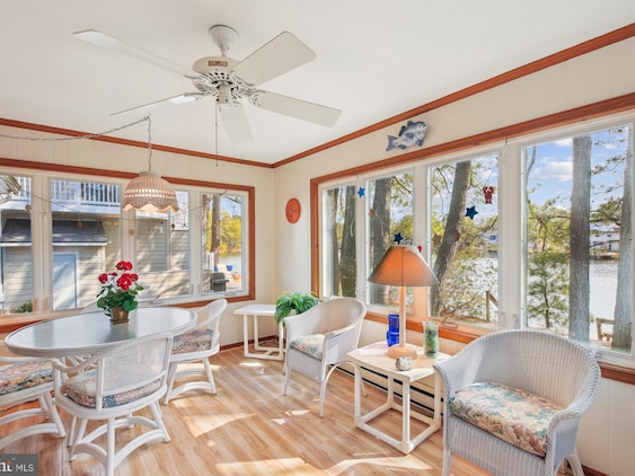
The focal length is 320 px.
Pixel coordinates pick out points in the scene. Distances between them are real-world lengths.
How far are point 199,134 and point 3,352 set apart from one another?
101 inches

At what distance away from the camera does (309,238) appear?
13.4ft

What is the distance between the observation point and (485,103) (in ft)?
7.70

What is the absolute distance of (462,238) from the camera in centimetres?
255

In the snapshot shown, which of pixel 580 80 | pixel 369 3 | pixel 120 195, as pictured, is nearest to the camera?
pixel 369 3

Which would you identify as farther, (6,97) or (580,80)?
(6,97)

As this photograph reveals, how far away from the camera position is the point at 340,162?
11.9 feet

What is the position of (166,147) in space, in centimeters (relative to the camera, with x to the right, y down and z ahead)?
(-177, -106, 383)

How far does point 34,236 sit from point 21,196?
15.3 inches

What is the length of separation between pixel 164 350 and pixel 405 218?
7.21ft

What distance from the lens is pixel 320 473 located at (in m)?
1.95

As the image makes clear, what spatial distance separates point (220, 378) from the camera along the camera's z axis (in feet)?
10.9

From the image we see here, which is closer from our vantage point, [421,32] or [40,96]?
[421,32]

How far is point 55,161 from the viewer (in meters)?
3.23

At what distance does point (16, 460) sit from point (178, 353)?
3.48 feet

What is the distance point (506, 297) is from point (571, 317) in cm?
37

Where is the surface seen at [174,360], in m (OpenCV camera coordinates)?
(-1.16, 0.99, 2.65)

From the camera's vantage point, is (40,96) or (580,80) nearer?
(580,80)

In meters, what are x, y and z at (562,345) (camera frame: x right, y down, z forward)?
(1.37, 0.60, 1.79)

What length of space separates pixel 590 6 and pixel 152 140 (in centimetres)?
374

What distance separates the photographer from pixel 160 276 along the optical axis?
3863mm

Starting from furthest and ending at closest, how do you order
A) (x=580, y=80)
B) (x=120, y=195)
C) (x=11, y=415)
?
(x=120, y=195), (x=11, y=415), (x=580, y=80)

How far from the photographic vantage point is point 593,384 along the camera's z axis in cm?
152
